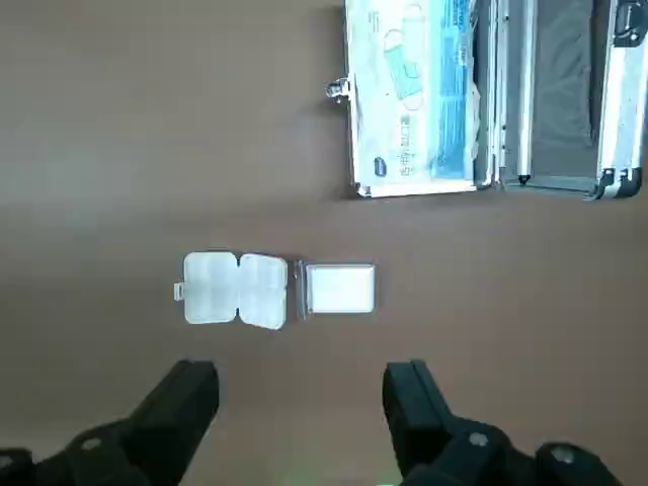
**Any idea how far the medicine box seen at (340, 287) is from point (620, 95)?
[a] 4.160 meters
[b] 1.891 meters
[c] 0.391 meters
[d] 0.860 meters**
c

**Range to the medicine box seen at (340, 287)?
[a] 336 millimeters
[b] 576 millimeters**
b

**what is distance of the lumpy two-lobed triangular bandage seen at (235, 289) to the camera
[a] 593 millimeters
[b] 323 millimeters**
a

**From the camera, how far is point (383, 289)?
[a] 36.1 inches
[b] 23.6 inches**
b

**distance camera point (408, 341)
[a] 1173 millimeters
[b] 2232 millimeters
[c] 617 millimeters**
c

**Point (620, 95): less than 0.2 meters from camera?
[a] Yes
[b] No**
b

